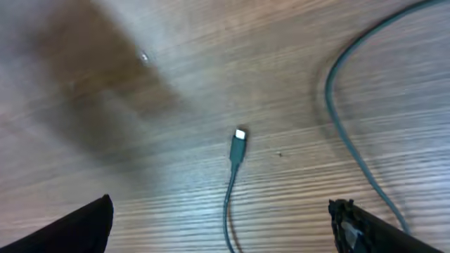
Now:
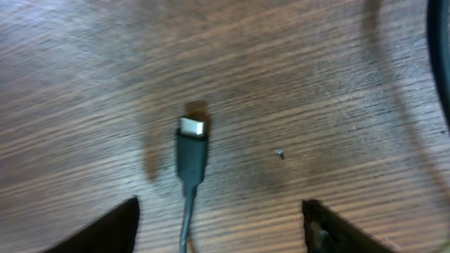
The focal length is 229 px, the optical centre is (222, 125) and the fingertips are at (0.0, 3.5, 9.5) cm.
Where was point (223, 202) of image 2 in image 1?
[250, 180]
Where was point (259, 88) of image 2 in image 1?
[269, 121]
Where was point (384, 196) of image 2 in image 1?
[340, 188]
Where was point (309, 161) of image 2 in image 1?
[293, 160]
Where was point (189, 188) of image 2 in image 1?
[234, 167]
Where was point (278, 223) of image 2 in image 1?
[280, 200]
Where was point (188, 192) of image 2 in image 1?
[233, 169]
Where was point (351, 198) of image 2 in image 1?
[320, 186]
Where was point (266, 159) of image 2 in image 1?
[273, 156]
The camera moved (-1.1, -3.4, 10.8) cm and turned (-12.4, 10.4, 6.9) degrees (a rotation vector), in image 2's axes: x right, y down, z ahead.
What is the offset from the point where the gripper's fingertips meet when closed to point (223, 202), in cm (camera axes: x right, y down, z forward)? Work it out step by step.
Same point in image 1: (250, 180)
Lens distortion: small
Without the rotation = (250, 180) rotated by (12.4, -10.4, -6.9) degrees = (211, 128)
Disparity in y = 128 - 202 = -74 px
Pixels from centre = 128 - 125 = 3 px
Depth = (focal length × move down - pixels from centre × move ahead) / disparity = (229 × (-3.4) - 3 × 10.8) / (-74) = (-778.6 - 32.4) / (-74) = -811 / (-74) = 11.0 cm
Right of the camera = (x - centre x) × depth / focal length = (223 - 222) × 11.0 / 229 = 0.0 cm
Down from the camera = (y - centre y) × depth / focal length = (202 - 125) × 11.0 / 229 = 3.7 cm
From the fingertips = (right, down, depth) - fingertips = (0.0, 3.7, 11.0) - (0.0, 3.5, 9.5) = (0.0, 0.2, 1.5) cm
Is that point where the fingertips would close? maybe
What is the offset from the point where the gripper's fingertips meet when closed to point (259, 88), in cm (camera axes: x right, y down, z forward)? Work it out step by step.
Same point in image 1: (269, 121)
Lens distortion: small
Without the rotation = (269, 121) rotated by (12.4, -10.4, -6.9) degrees = (224, 68)
Disparity in x = 224 - 259 = -35 px
Pixels from centre = 224 - 222 = 2 px
Depth = (focal length × move right - pixels from centre × move ahead) / disparity = (229 × (-1.1) - 2 × 10.8) / (-35) = (-251.9 - 21.6) / (-35) = -273.5 / (-35) = 7.8 cm
Right of the camera = (x - centre x) × depth / focal length = (259 - 222) × 7.8 / 229 = 1.3 cm
Down from the camera = (y - centre y) × depth / focal length = (88 - 125) × 7.8 / 229 = -1.3 cm
From the fingertips = (right, down, depth) - fingertips = (1.3, -1.3, 7.8) - (0.0, 3.5, 9.5) = (1.3, -4.8, -1.7) cm
Is that point where the fingertips would close? no
